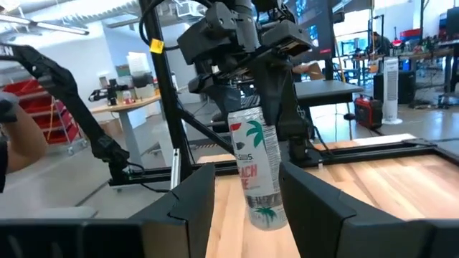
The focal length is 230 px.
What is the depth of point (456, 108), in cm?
333.2
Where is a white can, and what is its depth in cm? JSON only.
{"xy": [257, 153], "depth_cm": 27.9}
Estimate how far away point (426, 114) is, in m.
3.319
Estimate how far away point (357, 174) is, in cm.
61.1
